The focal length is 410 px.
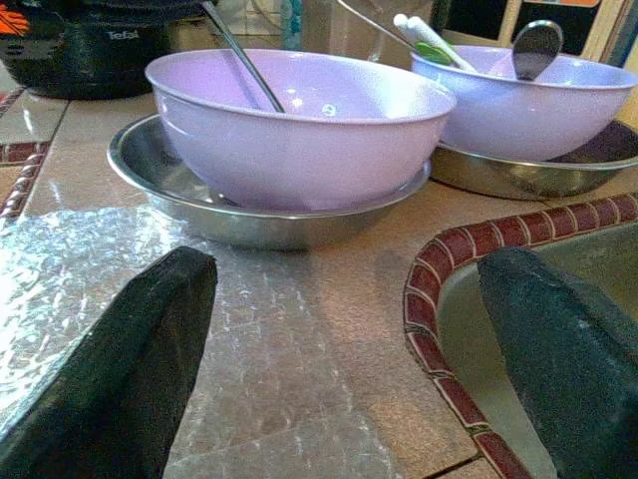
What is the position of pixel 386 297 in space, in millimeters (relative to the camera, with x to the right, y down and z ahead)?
(27, 26, 159)

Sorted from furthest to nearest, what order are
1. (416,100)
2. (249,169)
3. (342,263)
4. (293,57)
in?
(293,57)
(416,100)
(342,263)
(249,169)

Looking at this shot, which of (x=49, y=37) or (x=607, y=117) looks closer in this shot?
(x=607, y=117)

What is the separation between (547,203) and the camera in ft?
0.78

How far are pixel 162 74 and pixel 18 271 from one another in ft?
0.35

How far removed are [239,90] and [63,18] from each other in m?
0.21

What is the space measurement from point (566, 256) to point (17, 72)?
460mm

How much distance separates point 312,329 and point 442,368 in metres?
0.05

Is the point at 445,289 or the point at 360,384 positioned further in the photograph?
the point at 445,289

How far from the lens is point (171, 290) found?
7.2 cm

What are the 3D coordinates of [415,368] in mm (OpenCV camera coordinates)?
(32, 44, 131)

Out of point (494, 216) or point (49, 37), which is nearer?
point (494, 216)

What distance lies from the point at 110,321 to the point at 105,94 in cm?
36.9

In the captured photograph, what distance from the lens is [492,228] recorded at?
213 mm

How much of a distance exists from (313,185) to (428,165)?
0.219ft

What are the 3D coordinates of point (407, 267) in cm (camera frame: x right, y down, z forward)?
(3.9, 1.5, 17.6)

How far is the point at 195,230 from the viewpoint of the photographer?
17.6 centimetres

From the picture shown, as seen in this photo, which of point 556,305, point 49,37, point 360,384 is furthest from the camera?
point 49,37

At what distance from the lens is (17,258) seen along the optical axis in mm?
170

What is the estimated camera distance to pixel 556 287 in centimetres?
7.3

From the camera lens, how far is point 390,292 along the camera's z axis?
161 mm

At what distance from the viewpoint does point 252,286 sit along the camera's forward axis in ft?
0.53

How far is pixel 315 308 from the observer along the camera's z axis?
5.97 inches
